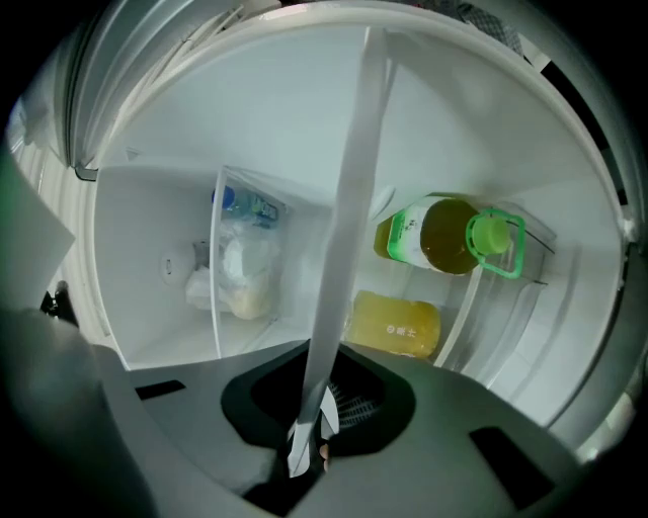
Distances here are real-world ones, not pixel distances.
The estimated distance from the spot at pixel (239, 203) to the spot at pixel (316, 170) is 179 millimetres.
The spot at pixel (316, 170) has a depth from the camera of 191 millimetres.
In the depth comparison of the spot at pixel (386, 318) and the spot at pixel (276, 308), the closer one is the spot at pixel (386, 318).
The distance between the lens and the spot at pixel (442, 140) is 79 millimetres.
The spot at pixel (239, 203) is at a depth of 274 millimetres.
